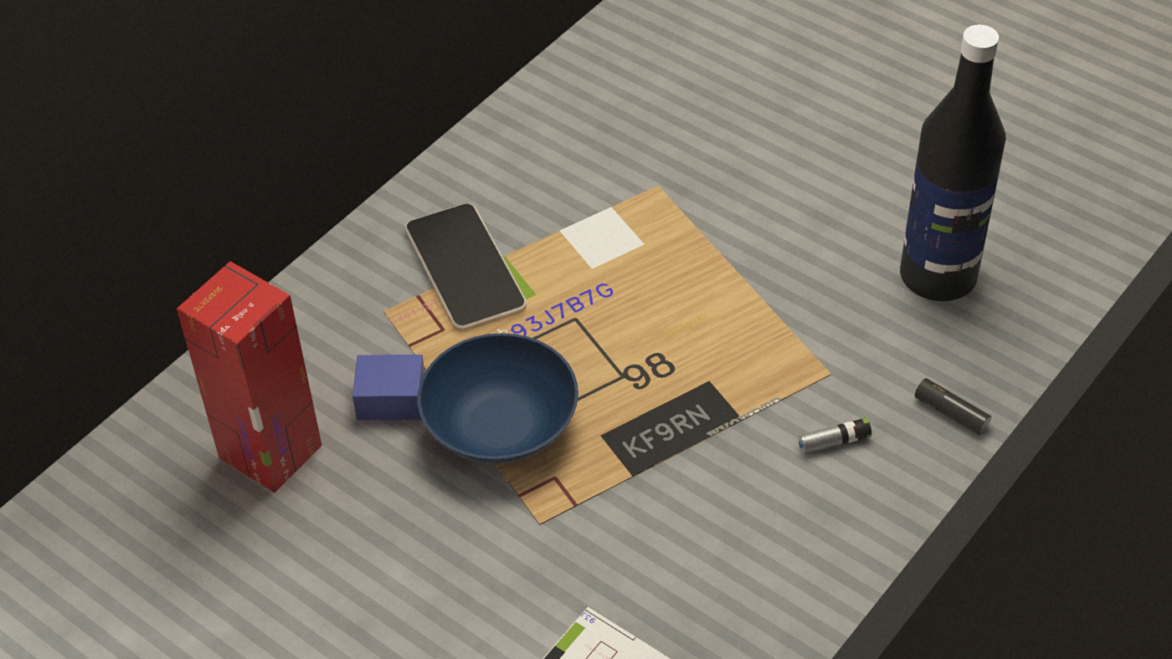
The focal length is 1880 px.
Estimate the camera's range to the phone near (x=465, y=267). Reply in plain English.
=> It's about 1.85 m away.
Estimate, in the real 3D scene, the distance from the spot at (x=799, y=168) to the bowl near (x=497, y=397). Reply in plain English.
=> It comes to 0.43 m.
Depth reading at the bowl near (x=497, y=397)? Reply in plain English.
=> 1.74 m, roughly.
